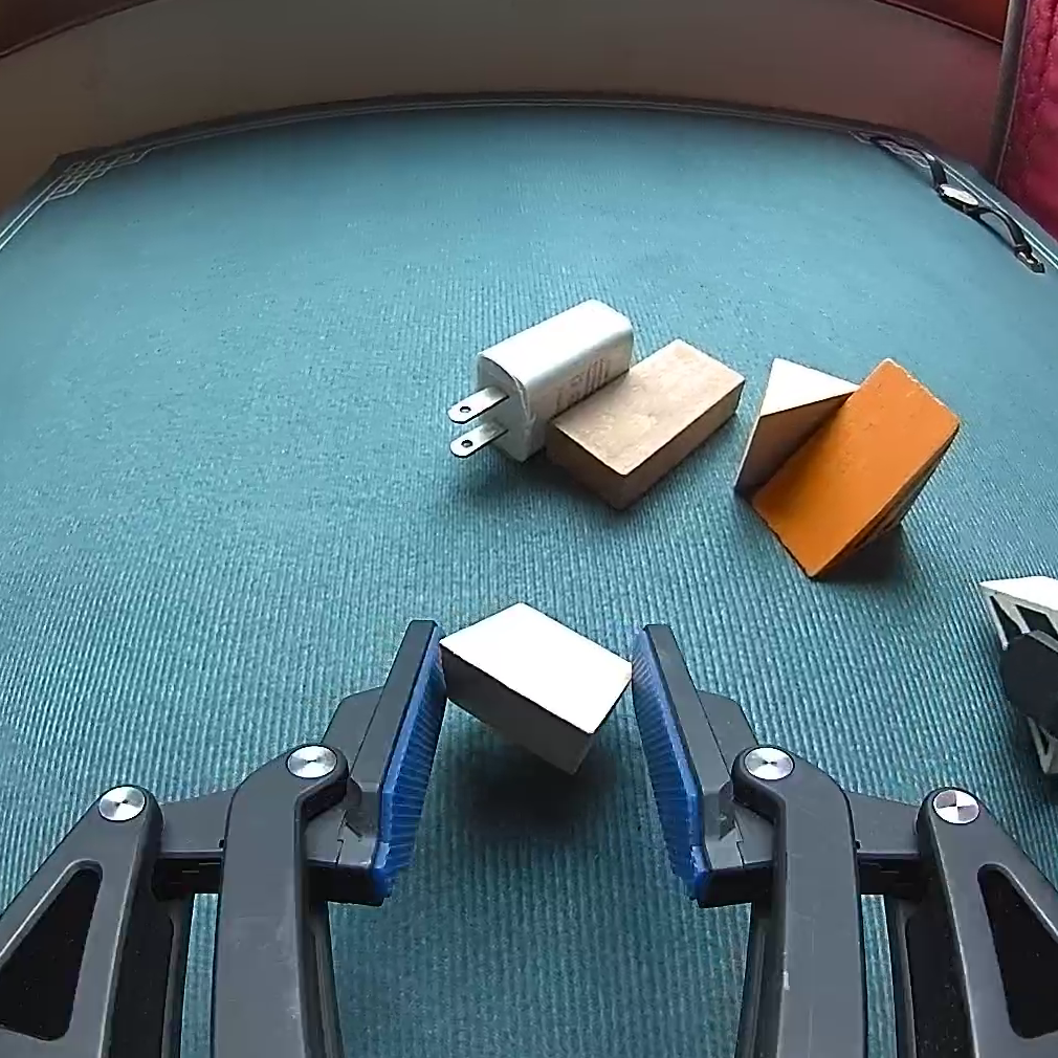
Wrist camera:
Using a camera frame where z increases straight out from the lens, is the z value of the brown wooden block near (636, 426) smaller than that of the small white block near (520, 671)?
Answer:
No
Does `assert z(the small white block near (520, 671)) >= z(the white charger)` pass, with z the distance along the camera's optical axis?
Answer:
No
